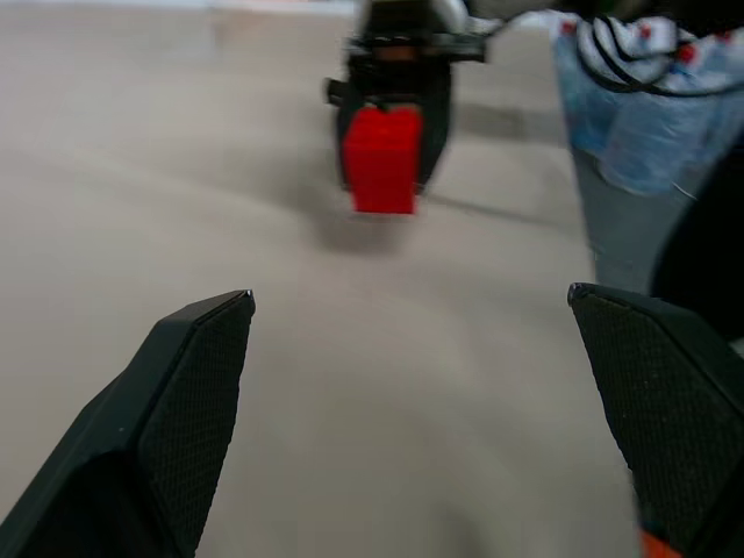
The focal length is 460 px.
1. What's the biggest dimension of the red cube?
Roughly 4.7 cm.
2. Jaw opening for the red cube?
3.1 cm, roughly.
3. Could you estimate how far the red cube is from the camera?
Estimated at 19.3 cm.
